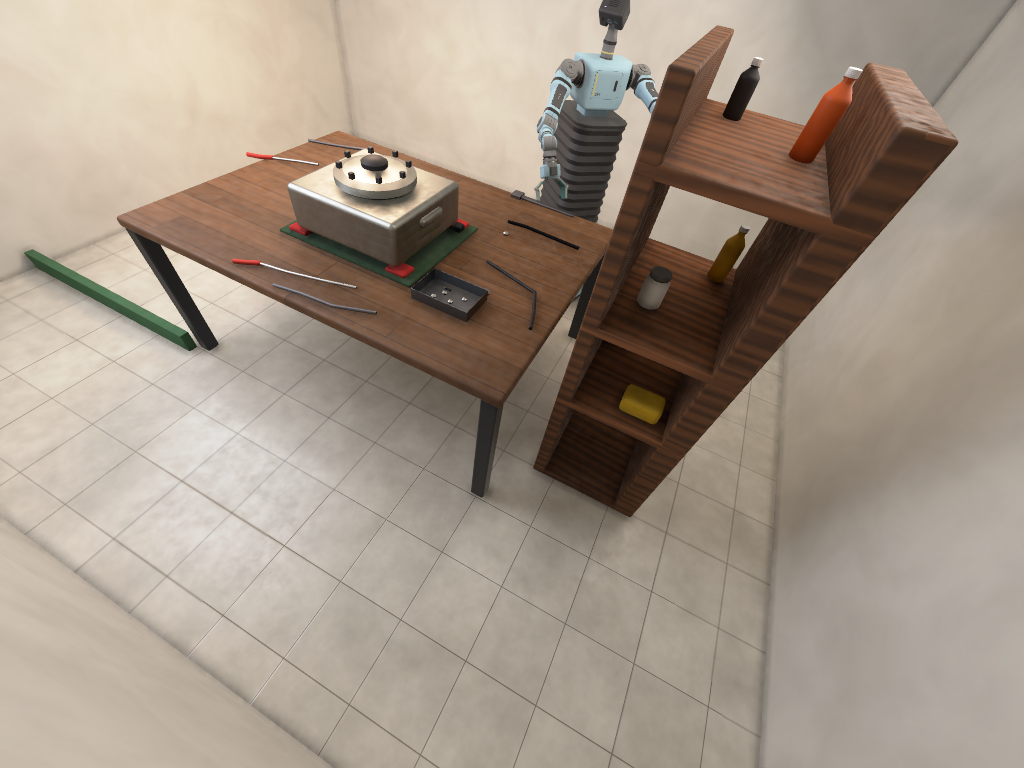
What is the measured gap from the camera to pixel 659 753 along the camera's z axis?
1478 mm

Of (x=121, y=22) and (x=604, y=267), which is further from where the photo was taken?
(x=121, y=22)

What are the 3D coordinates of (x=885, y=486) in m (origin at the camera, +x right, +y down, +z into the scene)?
(1.366, 0.375, 1.507)

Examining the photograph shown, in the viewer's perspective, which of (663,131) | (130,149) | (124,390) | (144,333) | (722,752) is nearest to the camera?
(663,131)

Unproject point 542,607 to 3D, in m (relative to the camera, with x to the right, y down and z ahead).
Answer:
(0.128, 0.941, 1.735)

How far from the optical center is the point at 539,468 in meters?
2.115

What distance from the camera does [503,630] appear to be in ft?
5.458

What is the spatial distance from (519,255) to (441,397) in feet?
2.997

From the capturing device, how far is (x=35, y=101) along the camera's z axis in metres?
2.338

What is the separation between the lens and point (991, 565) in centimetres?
104.9

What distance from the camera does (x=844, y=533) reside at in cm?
160.0

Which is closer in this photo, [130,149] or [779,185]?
[779,185]

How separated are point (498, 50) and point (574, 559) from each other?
3801 millimetres

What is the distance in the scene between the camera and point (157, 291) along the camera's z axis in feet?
8.623

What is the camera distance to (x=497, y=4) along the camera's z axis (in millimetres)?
3127

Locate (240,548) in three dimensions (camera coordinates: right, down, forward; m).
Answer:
(-1.145, 0.694, 1.737)

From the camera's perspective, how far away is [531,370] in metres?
2.591

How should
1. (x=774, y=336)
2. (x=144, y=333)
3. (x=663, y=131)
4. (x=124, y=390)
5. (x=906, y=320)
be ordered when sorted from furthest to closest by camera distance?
(x=144, y=333) > (x=124, y=390) > (x=906, y=320) > (x=774, y=336) > (x=663, y=131)

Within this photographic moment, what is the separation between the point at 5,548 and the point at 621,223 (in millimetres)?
2127

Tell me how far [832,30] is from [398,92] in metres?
3.407

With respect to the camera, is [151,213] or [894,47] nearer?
[151,213]

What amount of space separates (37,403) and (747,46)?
4.548 meters

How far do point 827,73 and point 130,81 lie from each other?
14.612 feet
